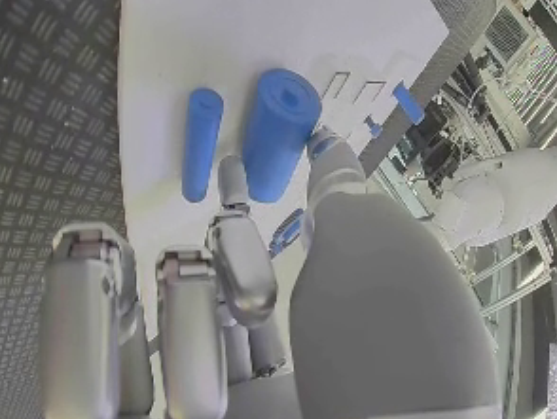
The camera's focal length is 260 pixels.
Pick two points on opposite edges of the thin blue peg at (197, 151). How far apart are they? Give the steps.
Real size ≈ 4.8 cm
Edge pixels: (189, 201), (208, 89)
Apparent size = √((208 - 189)² + (201 - 89)²) = 114 px
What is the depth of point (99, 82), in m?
0.07
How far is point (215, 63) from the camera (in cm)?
9.4
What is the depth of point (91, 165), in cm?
8.5
